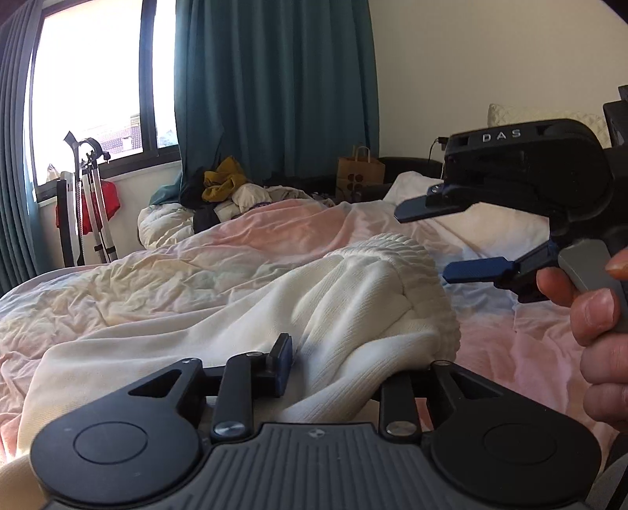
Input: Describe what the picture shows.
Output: A black gripper is in front of a white knitted garment on a bed with pastel bedding, with a hand holding another black gripper on the right and a window with blue curtains behind.
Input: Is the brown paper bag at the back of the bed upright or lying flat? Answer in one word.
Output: Upright
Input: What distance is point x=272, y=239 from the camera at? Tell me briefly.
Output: Maybe 59.7 cm.
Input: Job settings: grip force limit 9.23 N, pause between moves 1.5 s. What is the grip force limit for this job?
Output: 9.23 N
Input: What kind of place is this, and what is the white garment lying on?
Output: It is a bedroom, and the white garment is on a bed with pastel-coloured bedding.
